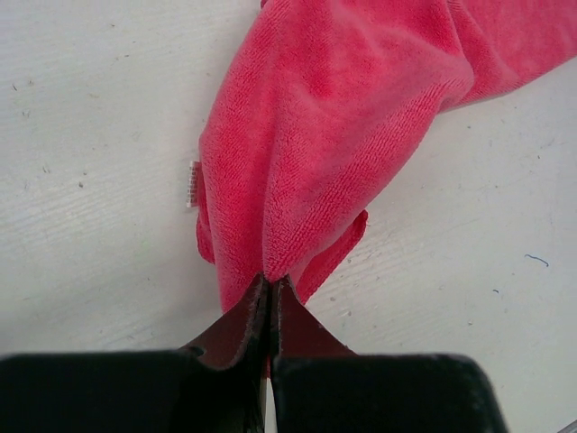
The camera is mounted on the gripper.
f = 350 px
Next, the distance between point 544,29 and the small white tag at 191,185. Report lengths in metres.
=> Approximately 0.278 m
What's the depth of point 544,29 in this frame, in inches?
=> Approximately 10.1 in
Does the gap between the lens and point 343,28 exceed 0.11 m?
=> Yes
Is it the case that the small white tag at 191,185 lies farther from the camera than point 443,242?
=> No
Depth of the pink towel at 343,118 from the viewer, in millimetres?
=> Approximately 188 mm
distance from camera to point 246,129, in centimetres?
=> Approximately 18.1 cm
